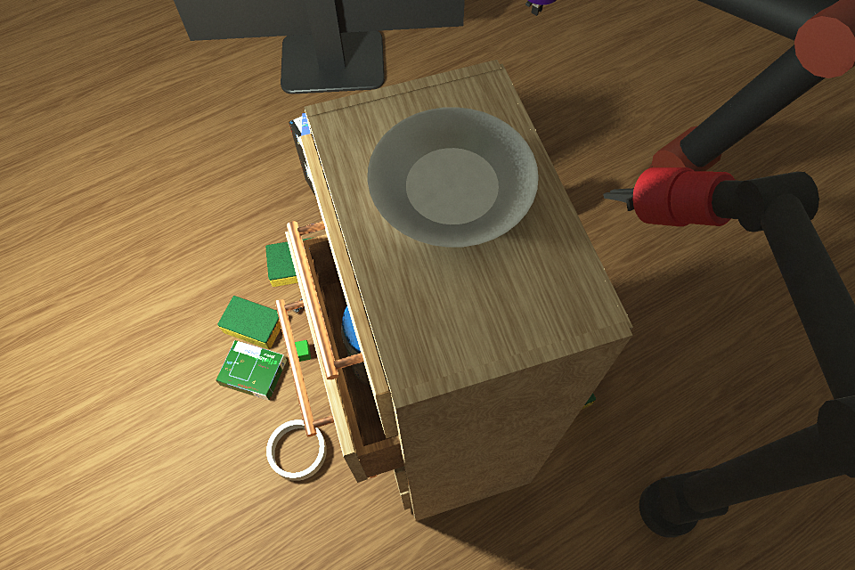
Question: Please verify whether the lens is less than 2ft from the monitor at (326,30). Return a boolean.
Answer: false

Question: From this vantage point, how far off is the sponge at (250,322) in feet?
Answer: 3.8ft

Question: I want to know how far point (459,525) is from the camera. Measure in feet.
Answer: 3.4ft

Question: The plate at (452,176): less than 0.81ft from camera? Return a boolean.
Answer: false

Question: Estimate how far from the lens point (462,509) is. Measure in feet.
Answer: 3.4ft

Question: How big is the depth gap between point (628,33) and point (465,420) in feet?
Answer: 3.0ft

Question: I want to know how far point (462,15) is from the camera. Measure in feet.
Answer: 4.5ft

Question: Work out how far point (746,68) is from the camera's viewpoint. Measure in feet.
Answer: 4.7ft

